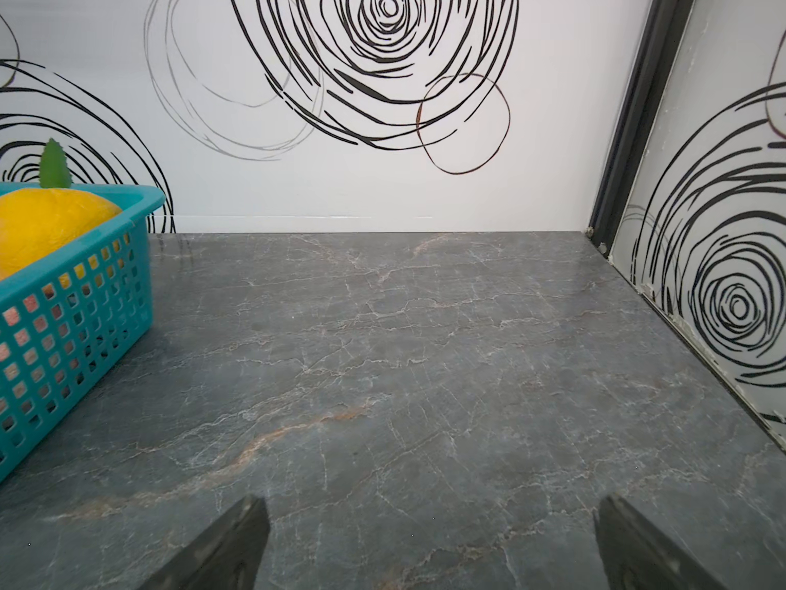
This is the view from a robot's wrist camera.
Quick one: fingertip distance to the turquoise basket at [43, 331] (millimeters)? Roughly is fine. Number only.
247

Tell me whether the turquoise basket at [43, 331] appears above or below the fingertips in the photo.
above

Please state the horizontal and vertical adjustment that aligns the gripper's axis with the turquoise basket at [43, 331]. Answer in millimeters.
left: 225, down: 25

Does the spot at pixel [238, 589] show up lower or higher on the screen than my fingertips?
lower

